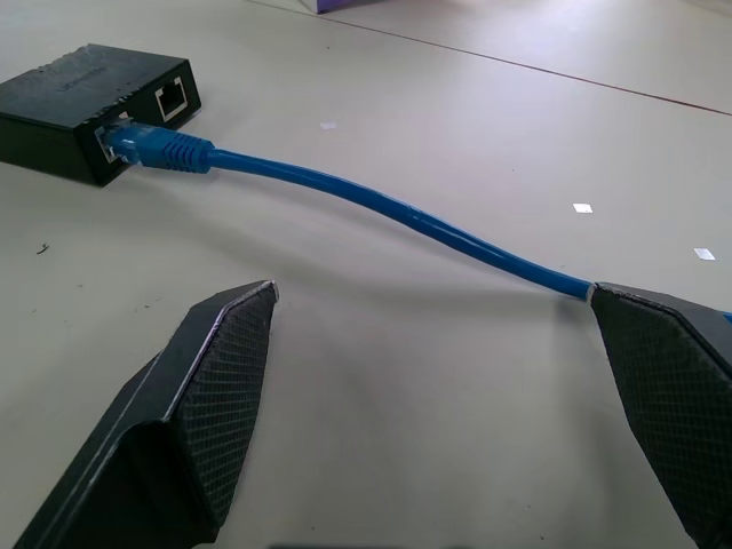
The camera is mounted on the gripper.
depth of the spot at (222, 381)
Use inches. Approx. 2.8 inches.
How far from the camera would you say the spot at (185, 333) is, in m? Approx. 0.072 metres.
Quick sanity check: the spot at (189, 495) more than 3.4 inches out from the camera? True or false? False.
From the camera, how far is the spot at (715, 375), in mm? Approx. 62 millimetres.
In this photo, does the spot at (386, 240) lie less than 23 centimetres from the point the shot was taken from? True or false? True.
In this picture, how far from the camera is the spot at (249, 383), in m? Approx. 0.081 metres.
